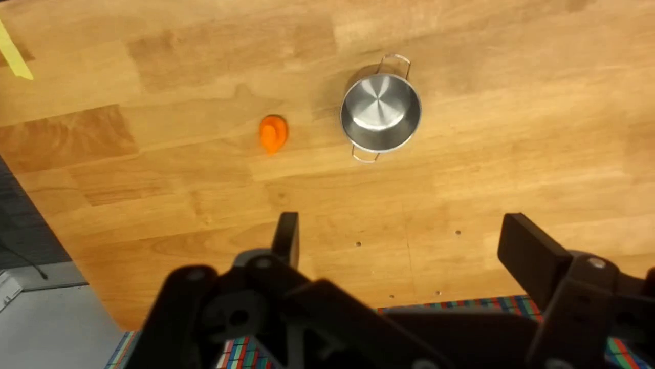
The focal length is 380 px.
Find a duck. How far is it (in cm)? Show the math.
Location: (272, 134)
Edge pixels: (273, 115), (273, 154)
Span in pixels = 154 - 115 = 39 px
True span ≈ 5.3 cm
Depth = focal length * true span / span in pixels = 380 * 5.3 / 39 = 51.6 cm
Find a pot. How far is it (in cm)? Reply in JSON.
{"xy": [378, 138], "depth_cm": 48.9}
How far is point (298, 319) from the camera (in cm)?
9.1
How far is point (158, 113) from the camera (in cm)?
52.8
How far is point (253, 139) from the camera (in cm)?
53.7
